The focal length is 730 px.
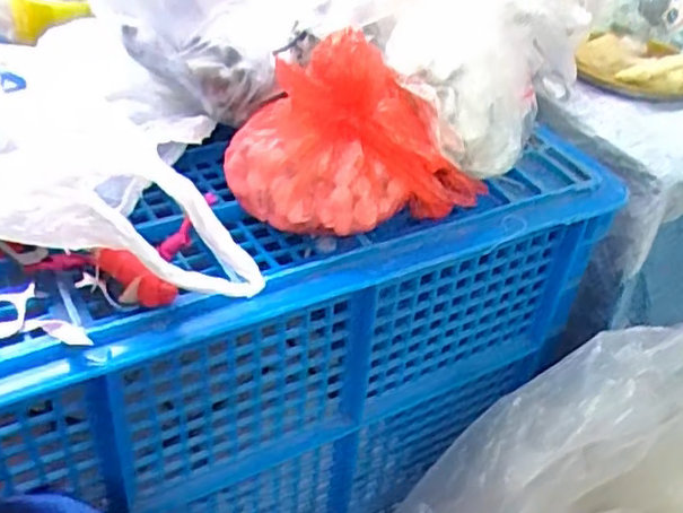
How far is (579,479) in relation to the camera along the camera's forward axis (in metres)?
0.542

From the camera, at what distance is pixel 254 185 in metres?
0.469

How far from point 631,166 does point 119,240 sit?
419 millimetres

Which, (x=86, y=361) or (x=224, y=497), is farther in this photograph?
(x=224, y=497)

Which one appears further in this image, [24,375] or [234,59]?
[234,59]

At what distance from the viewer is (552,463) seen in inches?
20.63

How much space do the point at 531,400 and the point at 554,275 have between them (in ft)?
0.385

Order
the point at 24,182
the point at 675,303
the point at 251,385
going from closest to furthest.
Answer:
the point at 24,182 < the point at 251,385 < the point at 675,303

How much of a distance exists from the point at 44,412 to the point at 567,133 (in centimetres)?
48.3

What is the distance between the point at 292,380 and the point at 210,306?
0.108 meters

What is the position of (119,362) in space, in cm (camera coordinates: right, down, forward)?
(-12.1, 5.8, 39.9)

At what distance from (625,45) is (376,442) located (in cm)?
45.6

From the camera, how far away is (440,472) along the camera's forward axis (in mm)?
544

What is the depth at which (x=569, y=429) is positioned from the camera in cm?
52.1

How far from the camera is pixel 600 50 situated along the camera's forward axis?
0.705 metres

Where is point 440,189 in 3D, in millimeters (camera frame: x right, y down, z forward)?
(67, -45, 494)

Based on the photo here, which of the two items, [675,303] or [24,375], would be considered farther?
[675,303]

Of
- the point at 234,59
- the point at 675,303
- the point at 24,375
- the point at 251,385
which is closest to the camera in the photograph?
the point at 24,375

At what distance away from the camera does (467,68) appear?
50.4 centimetres

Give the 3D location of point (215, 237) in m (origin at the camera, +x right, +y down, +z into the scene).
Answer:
(-0.071, -0.010, 0.411)

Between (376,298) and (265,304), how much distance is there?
0.090 meters

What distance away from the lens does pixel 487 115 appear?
51.2 centimetres

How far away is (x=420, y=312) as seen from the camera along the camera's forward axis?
1.749 ft
